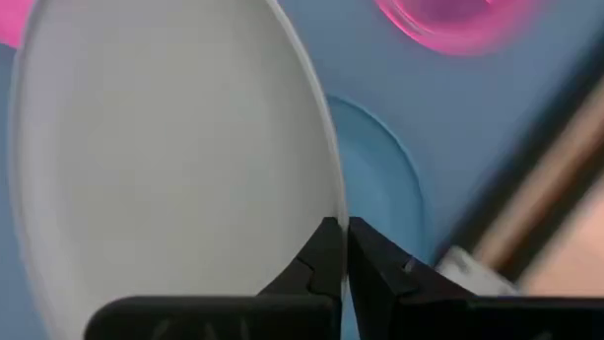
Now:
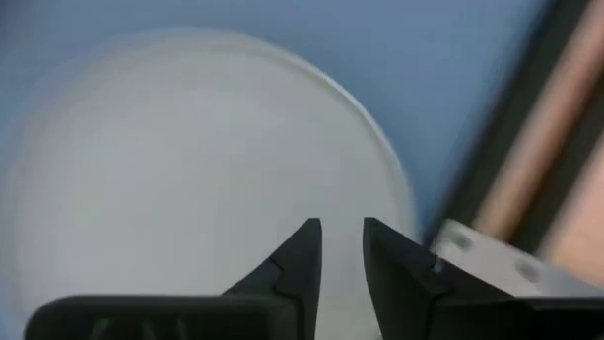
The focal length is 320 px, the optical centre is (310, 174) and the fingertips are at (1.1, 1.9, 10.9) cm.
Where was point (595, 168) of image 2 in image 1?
[571, 227]
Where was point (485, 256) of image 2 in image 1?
[477, 278]
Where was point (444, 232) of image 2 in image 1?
[449, 255]
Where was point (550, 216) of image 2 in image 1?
[531, 257]
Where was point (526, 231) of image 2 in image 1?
[511, 264]
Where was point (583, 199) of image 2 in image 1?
[559, 249]
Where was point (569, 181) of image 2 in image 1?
[550, 234]
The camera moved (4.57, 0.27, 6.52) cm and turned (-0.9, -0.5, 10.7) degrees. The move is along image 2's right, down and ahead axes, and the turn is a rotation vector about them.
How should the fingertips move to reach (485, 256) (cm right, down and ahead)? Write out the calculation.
In image 1: (477, 278)
Lens distortion: small
Without the rotation = (477, 278) rotated by (0.9, 0.5, -10.7) degrees = (496, 240)
Parallax in y = 240 − 256 = -16 px
Pixels from centre = 240 − 174 = 66 px
Depth = (focal length × move down − pixels from centre × move ahead) / parallax = (320 × 0.27 − 66 × 6.52) / (-16) = (86.4 − 430.32) / (-16) = -343.92 / (-16) = 21.5 cm
Right of the camera ≈ 11.9 cm
Down from the camera ≈ 5.6 cm
From the fingertips = (right, down, depth) − fingertips = (11.9, 5.6, 21.5) − (1.1, 1.9, 10.9) = (10.8, 3.7, 10.6) cm
If I closed now, would that point be between the fingertips? no
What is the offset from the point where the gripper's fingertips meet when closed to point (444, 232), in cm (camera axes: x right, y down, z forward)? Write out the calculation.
In image 1: (449, 255)
Lens distortion: small
Without the rotation = (449, 255) rotated by (0.9, 0.5, -10.7) degrees = (464, 223)
Parallax in x = 464 − 444 = 20 px
Pixels from centre = 464 − 310 = 154 px
Depth = (focal length × move right − pixels from centre × move ahead) / parallax = (320 × 4.57 − 154 × 6.52) / 20 = (1462.4 − 1004.08) / 20 = 458.32 / 20 = 22.9 cm
Right of the camera = (x − centre x) × depth / focal length = (444 − 310) × 22.9 / 320 = 9.6 cm
Down from the camera = (y − centre y) × depth / focal length = (232 − 174) × 22.9 / 320 = 4.2 cm
From the fingertips = (right, down, depth) − fingertips = (9.6, 4.2, 22.9) − (1.1, 1.9, 10.9) = (8.5, 2.3, 12.0) cm
If I closed now, would that point be between the fingertips? no
